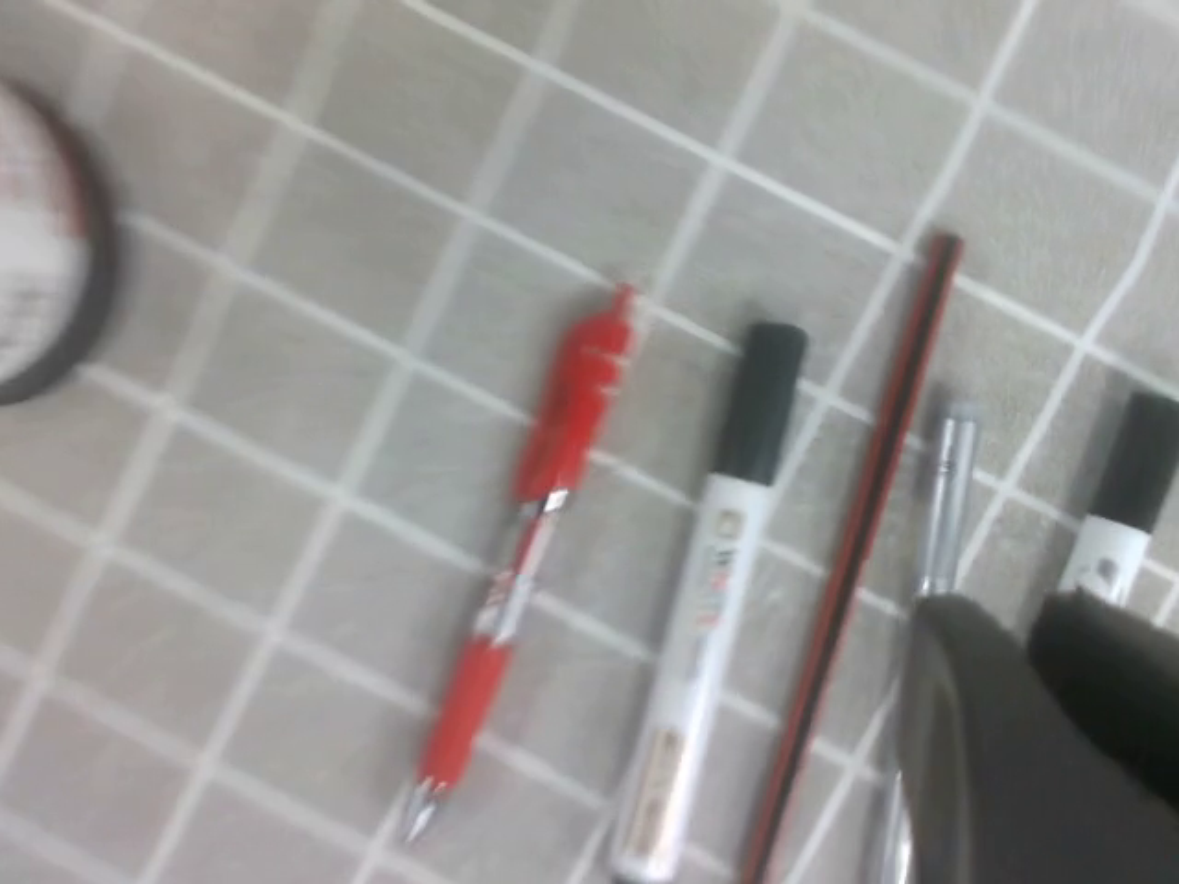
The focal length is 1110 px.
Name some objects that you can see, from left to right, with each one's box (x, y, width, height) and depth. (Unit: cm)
- round black white object: [0, 83, 118, 322], 26.2 cm
- red pen: [402, 285, 232, 557], 27.2 cm
- white marker: [612, 322, 195, 562], 27.0 cm
- silver metal pen: [877, 401, 101, 483], 27.5 cm
- white marker: [1057, 392, 122, 214], 26.2 cm

